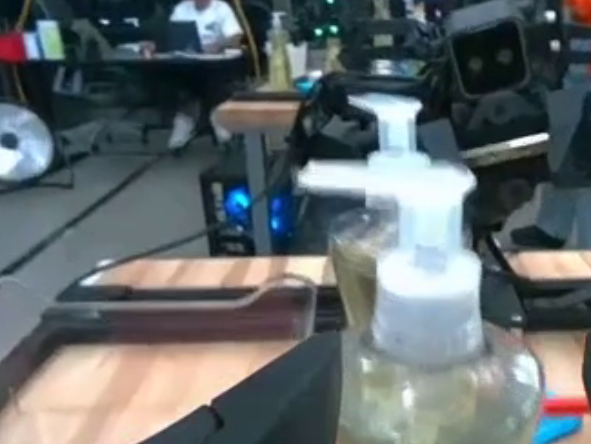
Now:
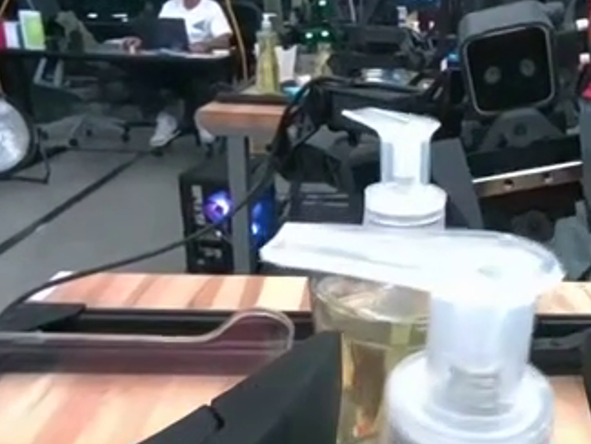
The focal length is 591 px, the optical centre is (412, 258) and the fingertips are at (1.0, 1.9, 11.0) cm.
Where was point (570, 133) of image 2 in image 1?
[543, 110]
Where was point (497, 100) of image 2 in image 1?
[480, 85]
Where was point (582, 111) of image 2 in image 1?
[557, 90]
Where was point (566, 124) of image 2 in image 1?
[541, 103]
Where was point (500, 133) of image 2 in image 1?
[484, 113]
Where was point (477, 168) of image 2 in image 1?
[464, 143]
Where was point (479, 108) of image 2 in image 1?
[465, 92]
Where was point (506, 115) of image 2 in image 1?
[488, 97]
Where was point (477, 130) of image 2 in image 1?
[464, 111]
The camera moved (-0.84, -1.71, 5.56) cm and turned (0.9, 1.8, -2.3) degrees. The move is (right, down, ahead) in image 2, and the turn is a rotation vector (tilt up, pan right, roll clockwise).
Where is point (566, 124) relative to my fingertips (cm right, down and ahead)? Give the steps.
In image 1: (541, 103)
Lens distortion: small
Without the rotation = (541, 103) rotated by (-0.9, -1.8, 2.3) degrees = (527, 119)
Parallax in x = 527 − 566 = -39 px
Pixels from centre = 527 − 412 = 115 px
Depth = (focal length × move right − pixels from centre × move ahead) / parallax = (591 × (-0.84) − 115 × 5.56) / (-39) = (-496.44 − 639.4) / (-39) = -1135.84 / (-39) = 29.1 cm
Right of the camera = (x − centre x) × depth / focal length = (566 − 412) × 29.1 / 591 = 7.6 cm
Down from the camera = (y − centre y) × depth / focal length = (124 − 258) × 29.1 / 591 = -6.6 cm
Offset = (right, down, depth) − fingertips = (7.6, -6.6, 29.1) − (1.0, 1.9, 11.0) = (6.6, -8.5, 18.1) cm
Between the fingers? no
